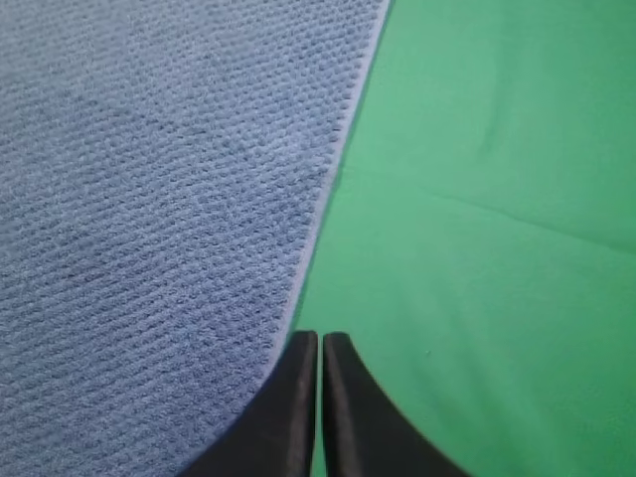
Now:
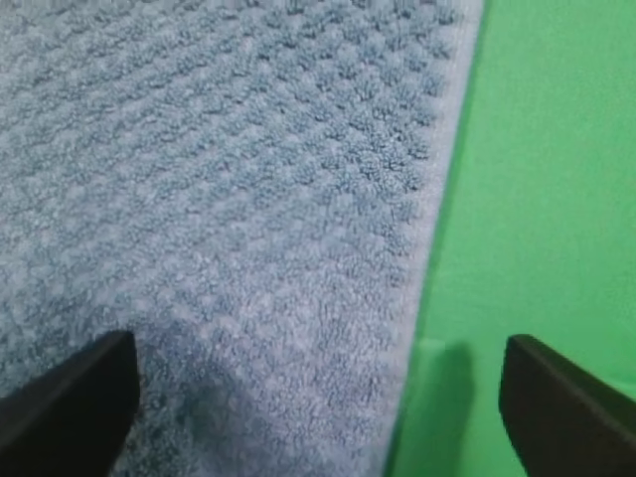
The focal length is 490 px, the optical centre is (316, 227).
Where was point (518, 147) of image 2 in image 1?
[389, 101]
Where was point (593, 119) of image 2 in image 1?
[418, 95]
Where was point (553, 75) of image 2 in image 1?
[403, 79]
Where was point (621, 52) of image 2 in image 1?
[428, 74]
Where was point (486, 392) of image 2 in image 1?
[372, 188]
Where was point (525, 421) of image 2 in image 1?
on the gripper
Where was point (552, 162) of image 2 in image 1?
[402, 107]
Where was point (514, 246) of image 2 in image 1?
[386, 135]
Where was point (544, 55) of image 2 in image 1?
[400, 72]
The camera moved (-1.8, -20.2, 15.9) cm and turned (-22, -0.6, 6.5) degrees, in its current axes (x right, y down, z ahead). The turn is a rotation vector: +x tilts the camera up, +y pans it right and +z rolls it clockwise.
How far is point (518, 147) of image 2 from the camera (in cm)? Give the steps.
In image 1: (389, 101)
Lens distortion: small
Without the rotation = (389, 101) rotated by (22, 0.6, -6.5) degrees = (380, -145)
Shift in y = -145 - 147 = -292 px
Pixels from centre = -145 - 227 = -372 px
Depth = (focal length * move down - pixels from centre * move ahead) / shift = (490 * (-20.2) - (-372) * 15.9) / (-292) = (-9898 - (-5914.8)) / (-292) = -3983.2 / (-292) = 13.6 cm
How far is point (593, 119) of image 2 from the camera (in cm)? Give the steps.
In image 1: (418, 95)
Lens distortion: small
Without the rotation = (418, 95) rotated by (22, 0.6, -6.5) degrees = (415, -158)
Shift in y = -158 - 119 = -277 px
Pixels from centre = -158 - 227 = -385 px
Depth = (focal length * move down - pixels from centre * move ahead) / shift = (490 * (-20.2) - (-385) * 15.9) / (-277) = (-9898 - (-6121.5)) / (-277) = -3776.5 / (-277) = 13.6 cm
